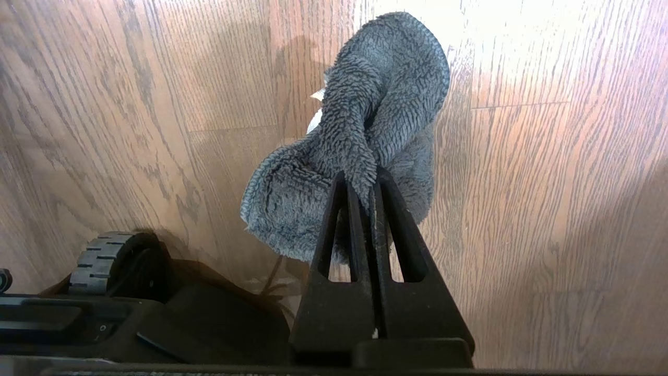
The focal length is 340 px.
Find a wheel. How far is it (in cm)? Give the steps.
Position in the image: (110, 252)
Opposite edges: (91, 241), (120, 274)
Apparent size = √((120 - 91)² + (274 - 241)²) = 44 px
True size ≈ 5.9 cm
Depth = focal length · true size / apparent size = 340 · 5.9 / 44 = 45.6 cm
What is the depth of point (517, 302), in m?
0.542
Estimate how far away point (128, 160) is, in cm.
47.0
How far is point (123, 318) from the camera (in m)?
0.349
